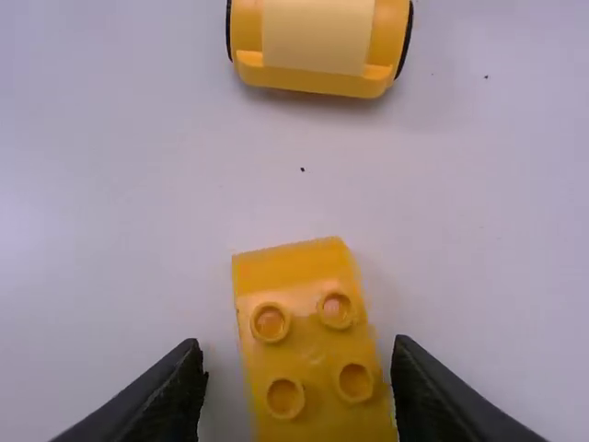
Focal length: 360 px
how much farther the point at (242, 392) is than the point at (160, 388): 30 mm
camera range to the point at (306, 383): 80 mm
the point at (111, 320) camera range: 104 mm
